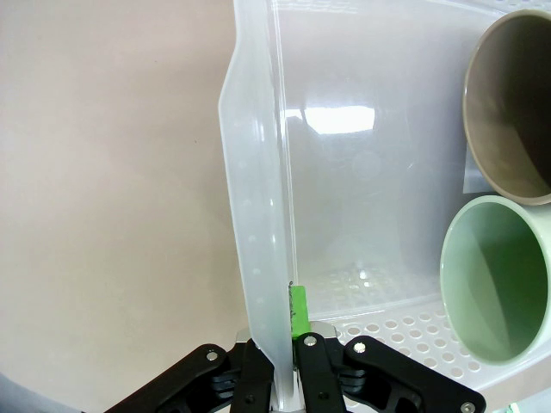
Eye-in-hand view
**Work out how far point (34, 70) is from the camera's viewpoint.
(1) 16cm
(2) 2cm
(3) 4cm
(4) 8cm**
1

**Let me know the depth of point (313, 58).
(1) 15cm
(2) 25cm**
1

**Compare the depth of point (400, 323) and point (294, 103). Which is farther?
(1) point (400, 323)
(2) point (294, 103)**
1

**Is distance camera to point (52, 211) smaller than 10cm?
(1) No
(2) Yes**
1

